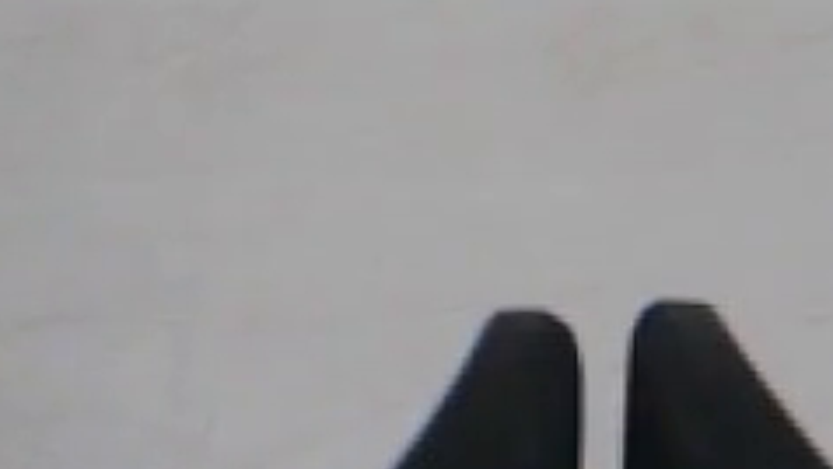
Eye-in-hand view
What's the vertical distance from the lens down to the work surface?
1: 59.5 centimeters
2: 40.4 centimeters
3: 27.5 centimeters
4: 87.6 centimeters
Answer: 3
